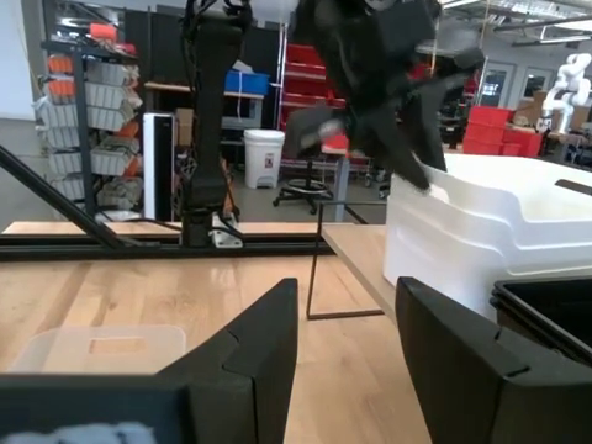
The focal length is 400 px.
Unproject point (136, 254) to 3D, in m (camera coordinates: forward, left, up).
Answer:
(0.707, 0.280, -0.058)

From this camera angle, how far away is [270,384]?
6.8cm

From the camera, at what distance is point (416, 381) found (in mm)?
90

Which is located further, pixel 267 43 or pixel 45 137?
pixel 267 43

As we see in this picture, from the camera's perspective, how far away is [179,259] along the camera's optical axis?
72.6 centimetres

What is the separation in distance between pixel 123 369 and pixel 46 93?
96.32 inches

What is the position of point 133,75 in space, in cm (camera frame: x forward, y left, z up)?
(272.9, 110.0, 99.3)

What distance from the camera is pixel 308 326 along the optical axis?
0.567 meters

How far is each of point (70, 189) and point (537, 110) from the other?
3.517m

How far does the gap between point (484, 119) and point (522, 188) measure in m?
2.634

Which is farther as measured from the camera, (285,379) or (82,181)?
(82,181)

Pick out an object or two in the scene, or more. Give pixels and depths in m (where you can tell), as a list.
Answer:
- top white basket [528, 199]
- shelf [358, 252]: 0.462 m

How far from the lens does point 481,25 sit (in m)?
4.678

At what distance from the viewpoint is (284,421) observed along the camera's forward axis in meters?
0.083

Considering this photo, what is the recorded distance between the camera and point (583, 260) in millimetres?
308

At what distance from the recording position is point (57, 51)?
2227mm

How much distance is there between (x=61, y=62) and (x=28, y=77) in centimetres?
254.8

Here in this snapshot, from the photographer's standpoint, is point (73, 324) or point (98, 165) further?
point (98, 165)
